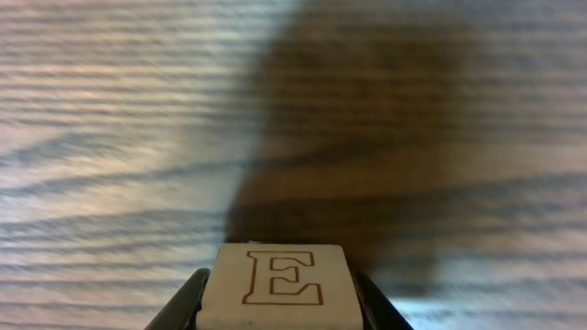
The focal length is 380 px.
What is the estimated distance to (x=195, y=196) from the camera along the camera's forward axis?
0.101m

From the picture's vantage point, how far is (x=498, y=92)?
3.07 inches

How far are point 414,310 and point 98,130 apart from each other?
9.5 centimetres

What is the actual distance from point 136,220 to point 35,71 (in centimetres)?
4.8

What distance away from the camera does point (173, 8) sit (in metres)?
0.084

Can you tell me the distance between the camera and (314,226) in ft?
0.318

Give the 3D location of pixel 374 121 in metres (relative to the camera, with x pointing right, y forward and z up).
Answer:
(0.018, 0.085, 0.010)

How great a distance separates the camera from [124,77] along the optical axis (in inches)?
3.65

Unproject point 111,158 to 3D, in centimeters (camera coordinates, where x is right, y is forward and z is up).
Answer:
(-5.0, 10.2, 0.2)

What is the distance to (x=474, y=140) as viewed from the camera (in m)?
0.082

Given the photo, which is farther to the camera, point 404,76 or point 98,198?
point 98,198

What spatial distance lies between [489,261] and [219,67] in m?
0.077

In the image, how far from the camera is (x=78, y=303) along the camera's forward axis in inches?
4.90

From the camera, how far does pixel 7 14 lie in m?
0.093

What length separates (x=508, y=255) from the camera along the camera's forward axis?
0.294ft

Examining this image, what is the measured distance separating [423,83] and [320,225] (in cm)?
4.2

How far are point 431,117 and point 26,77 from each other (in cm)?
10.3

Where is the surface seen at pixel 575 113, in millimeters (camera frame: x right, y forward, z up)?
(56, 77, 10)

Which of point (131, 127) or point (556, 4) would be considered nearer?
point (556, 4)

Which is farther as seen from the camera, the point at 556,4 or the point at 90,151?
the point at 90,151

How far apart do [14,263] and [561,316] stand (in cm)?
15.9
